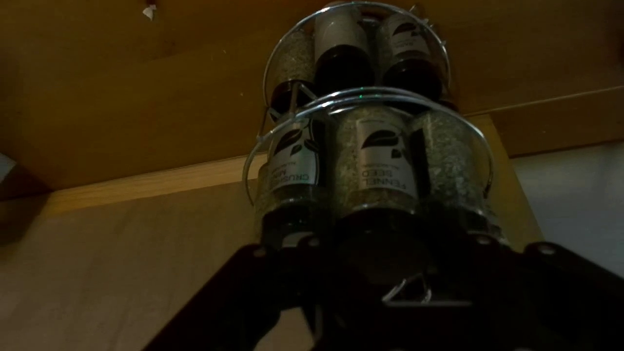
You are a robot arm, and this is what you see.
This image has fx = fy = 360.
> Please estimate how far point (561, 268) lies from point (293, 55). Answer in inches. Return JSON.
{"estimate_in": 8.5}
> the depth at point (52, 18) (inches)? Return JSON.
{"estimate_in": 13.5}
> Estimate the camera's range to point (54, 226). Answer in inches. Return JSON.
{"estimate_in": 19.3}
